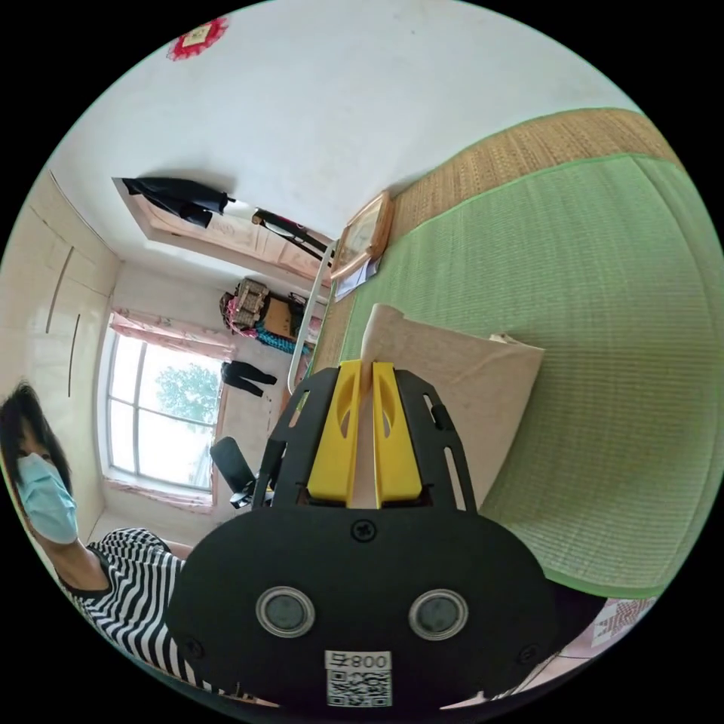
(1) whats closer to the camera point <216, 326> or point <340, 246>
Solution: Point <340, 246>
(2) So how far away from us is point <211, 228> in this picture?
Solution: 5.0 ft
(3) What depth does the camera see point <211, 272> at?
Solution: 8.1 ft
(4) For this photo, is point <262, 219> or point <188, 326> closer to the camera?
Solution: Point <262, 219>
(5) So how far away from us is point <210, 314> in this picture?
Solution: 9.6 ft
